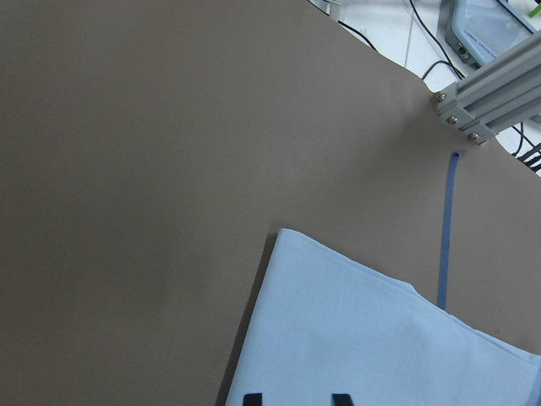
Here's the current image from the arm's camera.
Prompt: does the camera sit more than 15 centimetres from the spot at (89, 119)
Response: yes

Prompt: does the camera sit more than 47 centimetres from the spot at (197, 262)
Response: no

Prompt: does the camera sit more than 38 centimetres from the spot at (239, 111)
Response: no

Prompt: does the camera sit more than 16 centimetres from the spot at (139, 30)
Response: yes

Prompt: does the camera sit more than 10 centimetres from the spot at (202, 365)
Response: yes

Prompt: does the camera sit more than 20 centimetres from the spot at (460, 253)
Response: yes

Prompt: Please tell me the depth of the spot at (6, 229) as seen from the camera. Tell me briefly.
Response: The camera sees the spot at (6, 229) at a depth of 19.5 centimetres.

